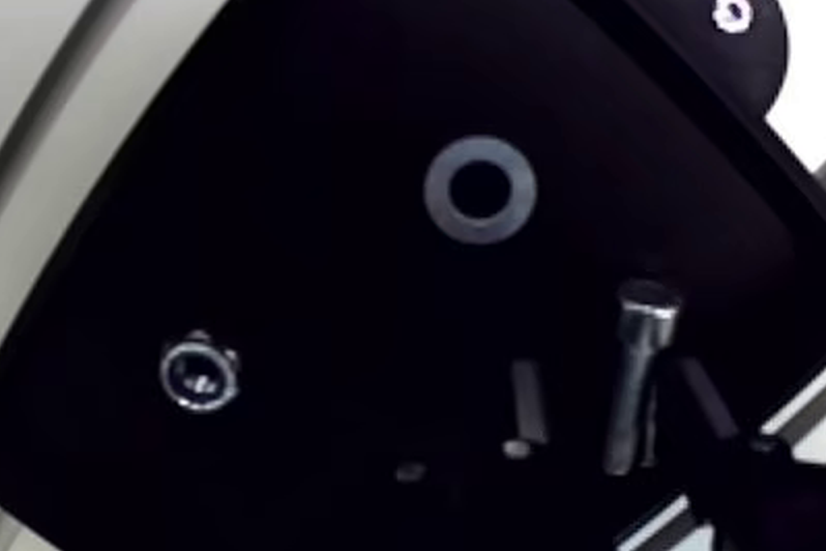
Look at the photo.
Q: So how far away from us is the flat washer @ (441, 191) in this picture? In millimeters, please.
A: 165 millimeters
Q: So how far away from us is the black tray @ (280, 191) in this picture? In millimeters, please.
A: 164 millimeters
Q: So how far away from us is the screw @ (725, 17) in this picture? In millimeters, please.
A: 147 millimeters
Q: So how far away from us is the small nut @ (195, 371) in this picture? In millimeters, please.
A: 177 millimeters
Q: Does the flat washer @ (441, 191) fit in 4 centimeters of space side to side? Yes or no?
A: yes
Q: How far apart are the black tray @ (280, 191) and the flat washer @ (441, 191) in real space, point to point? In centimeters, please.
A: 3 centimeters
